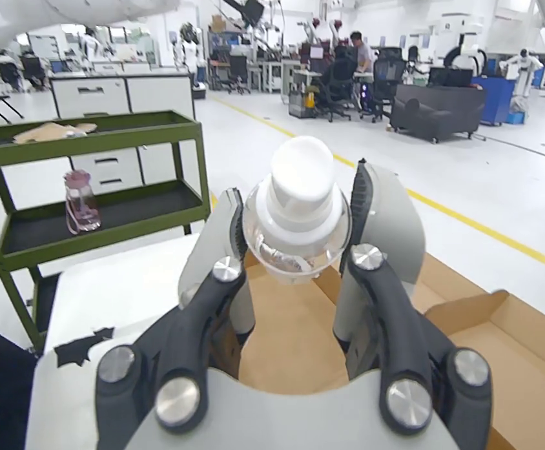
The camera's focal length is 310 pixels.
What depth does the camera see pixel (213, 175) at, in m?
That's 2.662 metres.
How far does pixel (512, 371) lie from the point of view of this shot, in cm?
Pixel (512, 371) sits about 37.3 centimetres away.
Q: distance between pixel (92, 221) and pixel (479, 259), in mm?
It comes to 1774 millimetres.
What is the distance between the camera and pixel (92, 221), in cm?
117.9 centimetres or so.
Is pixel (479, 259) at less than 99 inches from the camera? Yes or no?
Yes.
